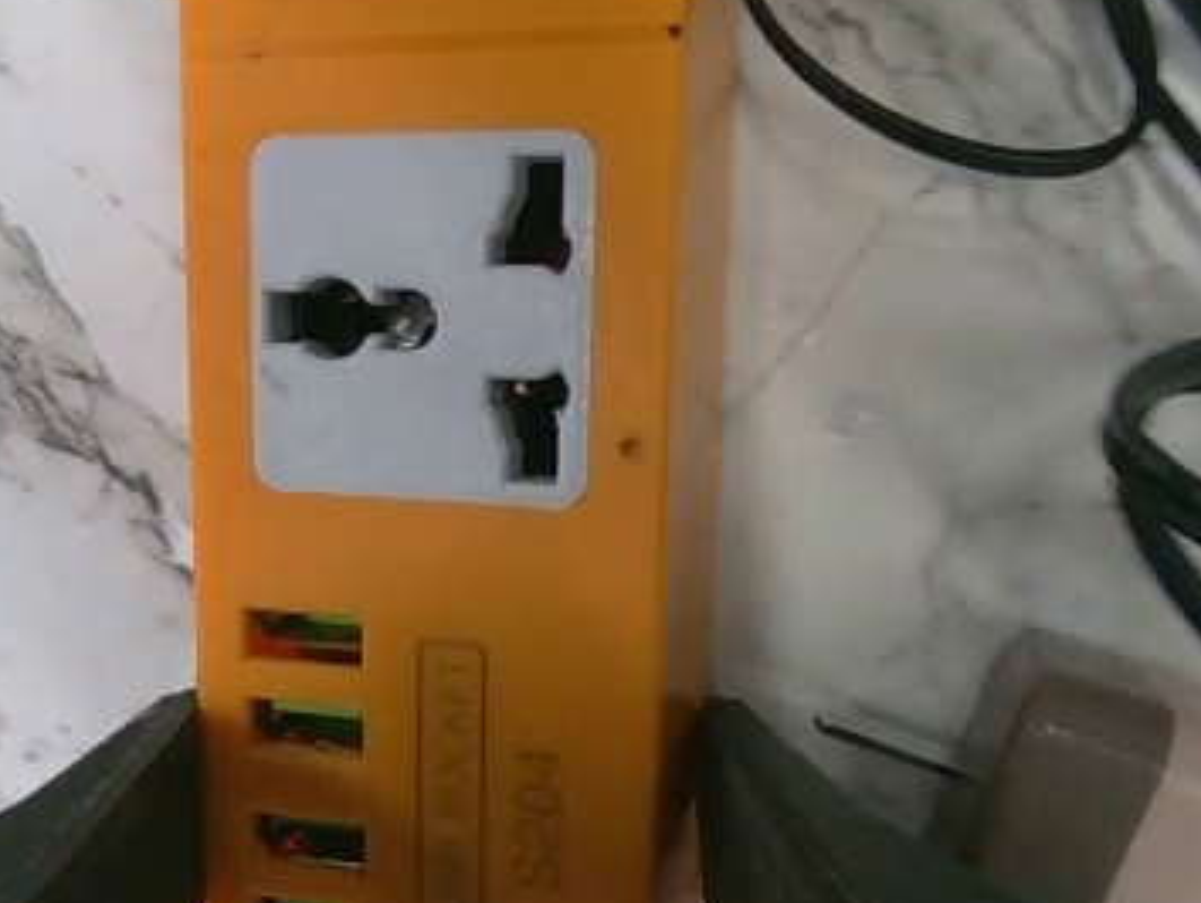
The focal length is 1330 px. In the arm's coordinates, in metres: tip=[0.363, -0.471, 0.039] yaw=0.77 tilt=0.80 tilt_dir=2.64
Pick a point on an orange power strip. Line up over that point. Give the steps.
Orange power strip: at (456, 1)
Spot straight below the gripper: (456, 731)
Gap right in the image ≈ 0.010 m
Gap up in the image ≈ 0.071 m
Image right, in the arm's axes = (cos(yaw), sin(yaw)) = (cos(0.77), sin(0.77)) = (0.718, 0.696)
Image up, in the arm's axes = (-sin(yaw), cos(yaw)) = (-0.696, 0.718)
Move = gap right × image right + gap up × image up = 0.010 × (0.718, 0.696) + 0.071 × (-0.696, 0.718) = (-0.042, 0.058) m
Goal = tip + move = (0.363, -0.471) + (-0.042, 0.058) = (0.321, -0.413) m
Length of the move = √((-0.042)² + 0.058²) = 0.072 m
Lined up to begin with (within 0.02 m)? 0.072 ≥ 0.02, so no
